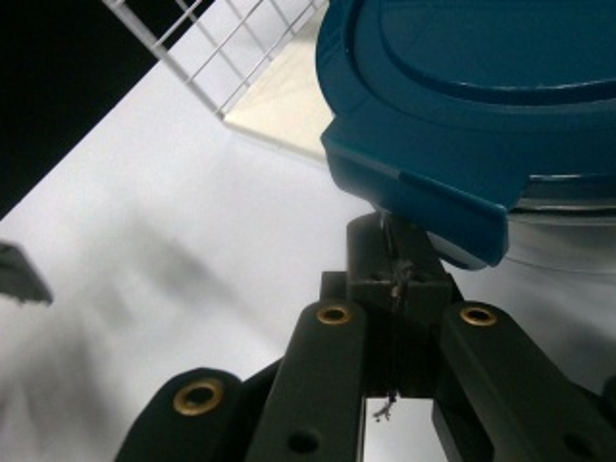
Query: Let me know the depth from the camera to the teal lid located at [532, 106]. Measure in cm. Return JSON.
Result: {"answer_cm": 7.7}
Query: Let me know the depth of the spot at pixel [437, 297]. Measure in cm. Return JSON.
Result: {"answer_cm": 7.4}
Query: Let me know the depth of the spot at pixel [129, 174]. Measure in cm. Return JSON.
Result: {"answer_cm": 33.3}
